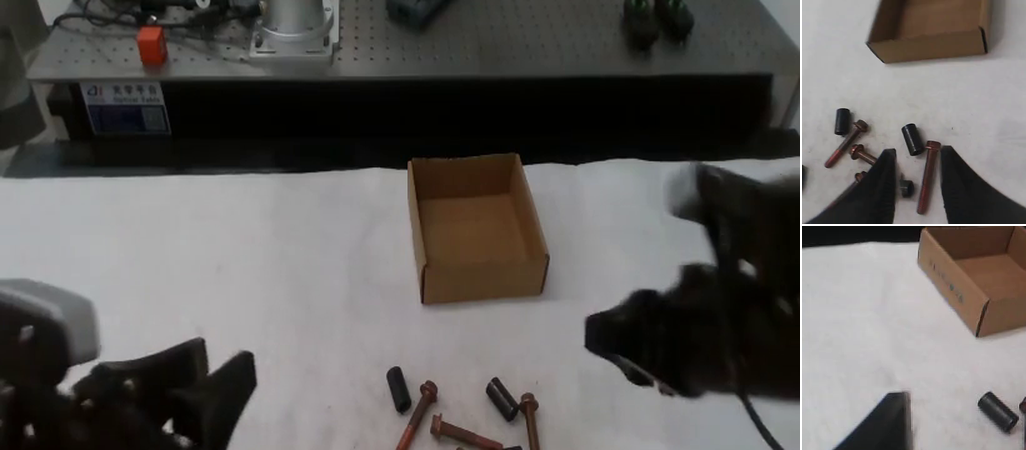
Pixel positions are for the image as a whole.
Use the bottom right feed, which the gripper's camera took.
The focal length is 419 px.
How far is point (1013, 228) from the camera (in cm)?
58.5
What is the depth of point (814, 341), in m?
0.39
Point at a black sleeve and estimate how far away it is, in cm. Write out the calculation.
Location: (999, 413)
Endpoints: (981, 397), (1013, 426)
Apparent size = sqrt((1013 - 981)**2 + (426 - 397)**2) = 43 px
Physical size ~ 3.6 cm
Distance from the camera = focal length * physical size / apparent size = 419 * 3.6 / 43 = 35.1 cm
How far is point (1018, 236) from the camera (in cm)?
58.1
